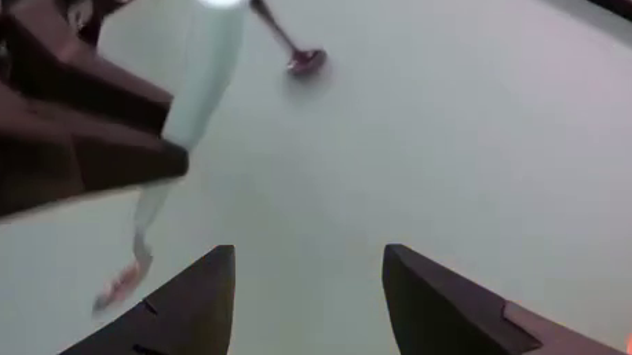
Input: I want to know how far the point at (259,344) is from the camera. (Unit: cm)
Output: Roughly 30.4 cm.
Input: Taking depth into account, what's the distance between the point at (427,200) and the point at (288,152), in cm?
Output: They're about 12.4 cm apart.
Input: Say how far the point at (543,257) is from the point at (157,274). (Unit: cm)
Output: I'd say 28.0 cm.
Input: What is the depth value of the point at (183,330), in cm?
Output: Its depth is about 6.3 cm.
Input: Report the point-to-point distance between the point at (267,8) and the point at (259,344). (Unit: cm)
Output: It comes to 36.3 cm.
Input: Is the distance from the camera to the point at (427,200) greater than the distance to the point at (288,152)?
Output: No.
